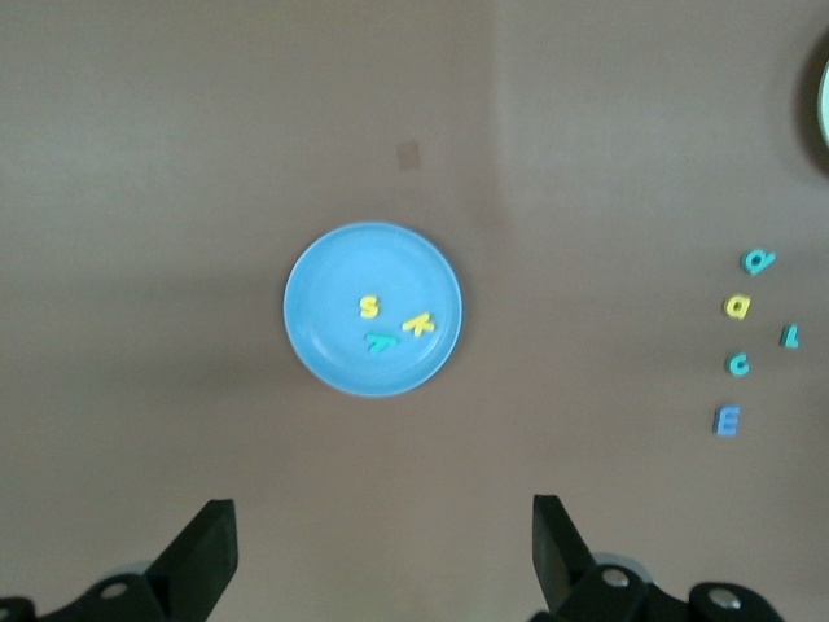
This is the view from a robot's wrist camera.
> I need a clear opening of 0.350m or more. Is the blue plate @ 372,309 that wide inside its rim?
No.
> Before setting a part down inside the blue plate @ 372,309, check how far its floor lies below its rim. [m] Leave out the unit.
0.016
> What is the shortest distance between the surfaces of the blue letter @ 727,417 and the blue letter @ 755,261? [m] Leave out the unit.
0.164
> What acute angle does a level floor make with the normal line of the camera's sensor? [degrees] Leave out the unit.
77
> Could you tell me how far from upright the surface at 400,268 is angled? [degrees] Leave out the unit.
88
